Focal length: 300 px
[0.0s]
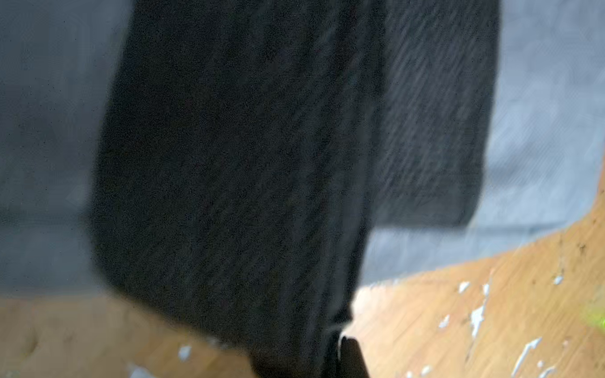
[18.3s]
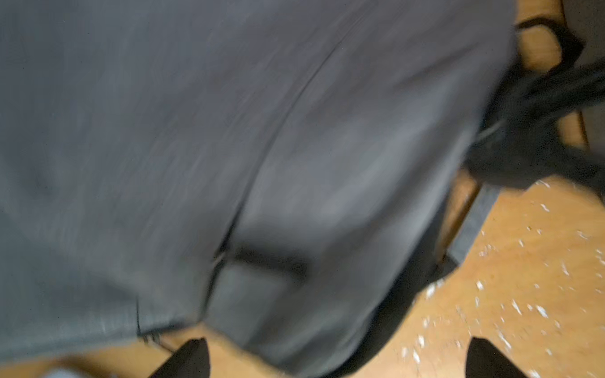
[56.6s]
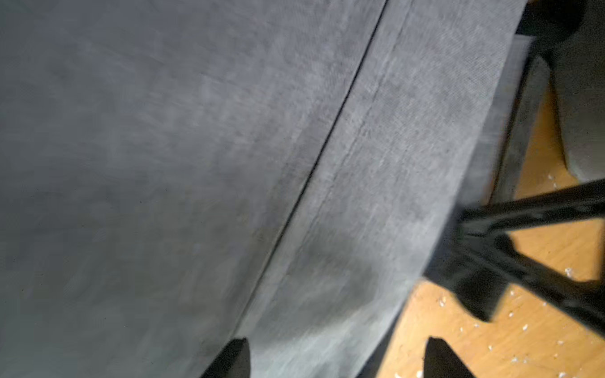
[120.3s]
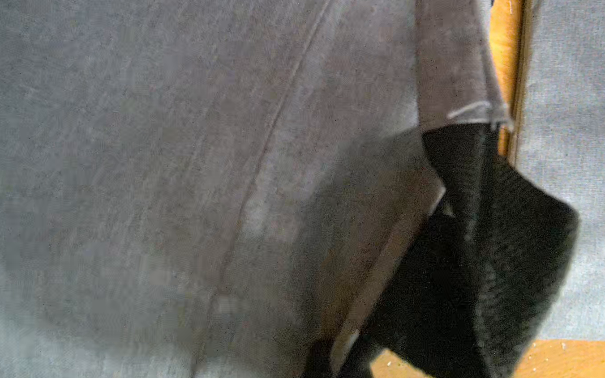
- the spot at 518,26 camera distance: 26.2 cm
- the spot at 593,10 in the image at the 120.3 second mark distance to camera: 23.7 cm
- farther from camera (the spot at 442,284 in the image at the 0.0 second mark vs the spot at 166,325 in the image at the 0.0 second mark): the spot at 442,284 in the image at the 0.0 second mark
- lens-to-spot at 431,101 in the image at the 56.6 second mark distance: 10.4 cm
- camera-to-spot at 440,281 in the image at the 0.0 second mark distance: 13.6 cm
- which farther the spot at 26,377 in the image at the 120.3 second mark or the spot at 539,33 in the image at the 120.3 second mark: the spot at 539,33 in the image at the 120.3 second mark
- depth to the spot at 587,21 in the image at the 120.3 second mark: 23.7 cm
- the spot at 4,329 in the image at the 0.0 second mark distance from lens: 9.1 cm
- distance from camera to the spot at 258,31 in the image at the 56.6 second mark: 9.5 cm
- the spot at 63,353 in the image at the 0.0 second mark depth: 9.5 cm
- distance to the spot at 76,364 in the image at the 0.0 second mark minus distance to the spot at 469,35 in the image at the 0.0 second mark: 2.6 cm
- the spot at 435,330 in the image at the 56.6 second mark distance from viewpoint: 18.2 cm
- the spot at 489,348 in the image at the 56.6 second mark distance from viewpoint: 19.2 cm
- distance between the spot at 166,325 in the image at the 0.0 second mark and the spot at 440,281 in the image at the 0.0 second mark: 11.3 cm
